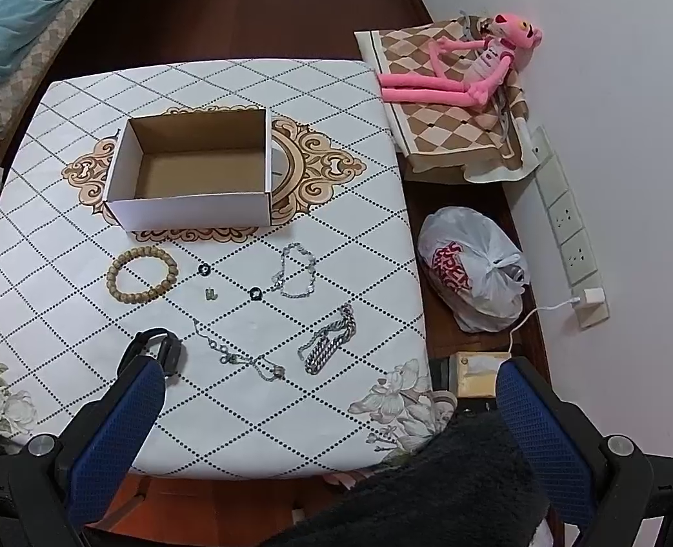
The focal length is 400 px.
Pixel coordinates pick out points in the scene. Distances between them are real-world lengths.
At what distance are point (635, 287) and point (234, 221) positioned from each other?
63.7cm

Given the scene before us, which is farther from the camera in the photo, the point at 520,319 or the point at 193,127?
the point at 520,319

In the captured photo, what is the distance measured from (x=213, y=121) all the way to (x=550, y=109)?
0.69 metres

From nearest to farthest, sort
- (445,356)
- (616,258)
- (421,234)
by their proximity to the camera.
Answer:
(616,258) < (445,356) < (421,234)

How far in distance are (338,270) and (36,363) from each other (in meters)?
0.37

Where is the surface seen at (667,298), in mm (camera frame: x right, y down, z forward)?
(521, 51, 465)

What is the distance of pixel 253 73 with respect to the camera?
0.54 meters

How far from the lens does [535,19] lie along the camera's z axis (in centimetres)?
68.2

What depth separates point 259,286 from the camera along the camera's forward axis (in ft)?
1.38

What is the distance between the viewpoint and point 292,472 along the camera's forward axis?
35.6cm

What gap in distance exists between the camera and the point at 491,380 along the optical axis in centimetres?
76.4

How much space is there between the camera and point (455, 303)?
825mm

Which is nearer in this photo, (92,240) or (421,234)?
(92,240)

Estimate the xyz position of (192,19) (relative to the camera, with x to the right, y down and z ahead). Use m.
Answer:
(-0.558, -0.975, 1.237)

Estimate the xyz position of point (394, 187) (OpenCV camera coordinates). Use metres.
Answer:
(0.073, -0.107, 0.487)

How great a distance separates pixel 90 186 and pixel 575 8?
2.956ft

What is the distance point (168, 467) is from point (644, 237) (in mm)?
736

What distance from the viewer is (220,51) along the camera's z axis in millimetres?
1171

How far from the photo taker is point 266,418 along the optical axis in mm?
369

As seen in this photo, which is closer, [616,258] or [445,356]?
[616,258]

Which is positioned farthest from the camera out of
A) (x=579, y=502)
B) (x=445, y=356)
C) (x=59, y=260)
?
(x=445, y=356)

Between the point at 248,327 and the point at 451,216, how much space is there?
63.3 centimetres

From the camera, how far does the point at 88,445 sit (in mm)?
67
